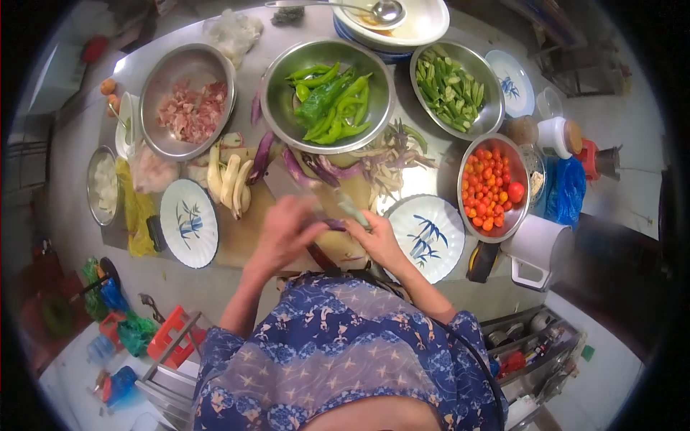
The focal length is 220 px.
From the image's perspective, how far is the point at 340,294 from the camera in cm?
30.2

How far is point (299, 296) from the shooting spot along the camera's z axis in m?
0.314

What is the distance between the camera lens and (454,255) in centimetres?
53.6

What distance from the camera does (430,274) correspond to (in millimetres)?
547

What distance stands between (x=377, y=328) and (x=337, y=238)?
312 millimetres

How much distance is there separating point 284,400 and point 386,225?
306 mm

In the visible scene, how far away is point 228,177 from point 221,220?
0.130 metres

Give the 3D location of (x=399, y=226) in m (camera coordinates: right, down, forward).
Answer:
(0.151, 0.015, 0.524)

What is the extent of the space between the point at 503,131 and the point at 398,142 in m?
0.303

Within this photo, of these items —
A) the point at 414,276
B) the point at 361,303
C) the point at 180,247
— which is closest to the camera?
the point at 361,303

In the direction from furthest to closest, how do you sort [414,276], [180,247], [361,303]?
[180,247] > [414,276] > [361,303]

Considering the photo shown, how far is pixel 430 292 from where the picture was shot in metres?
0.370

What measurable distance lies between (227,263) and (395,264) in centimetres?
42.7

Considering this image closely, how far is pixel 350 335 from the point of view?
0.243 meters

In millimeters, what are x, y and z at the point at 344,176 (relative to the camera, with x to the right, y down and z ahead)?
(15, -93, 470)

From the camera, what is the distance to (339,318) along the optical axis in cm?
26.5

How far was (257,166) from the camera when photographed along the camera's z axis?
0.455 meters

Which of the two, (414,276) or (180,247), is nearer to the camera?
(414,276)

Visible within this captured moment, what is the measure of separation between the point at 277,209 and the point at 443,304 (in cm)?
35.3

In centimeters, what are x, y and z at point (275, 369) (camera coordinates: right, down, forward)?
(-6.6, 15.9, 19.1)

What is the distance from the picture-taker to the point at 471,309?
1.481m
